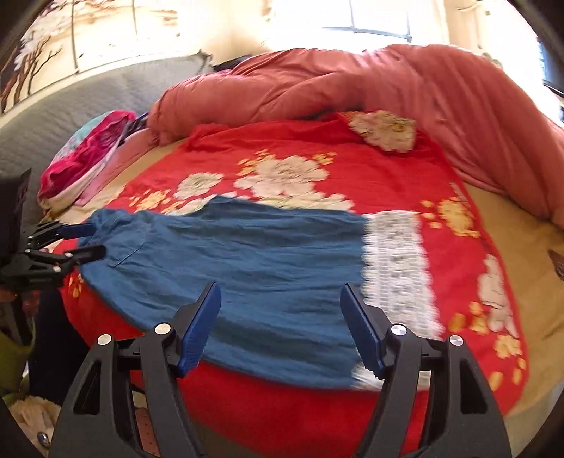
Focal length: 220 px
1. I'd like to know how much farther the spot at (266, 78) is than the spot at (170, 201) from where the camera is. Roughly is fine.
7 inches
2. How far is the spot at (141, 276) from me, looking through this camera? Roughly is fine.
9 inches
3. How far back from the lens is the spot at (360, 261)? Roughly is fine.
8 inches
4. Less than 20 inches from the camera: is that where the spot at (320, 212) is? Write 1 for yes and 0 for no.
1
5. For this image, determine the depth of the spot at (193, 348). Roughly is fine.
3 inches
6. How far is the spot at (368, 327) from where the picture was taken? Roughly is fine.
3 inches
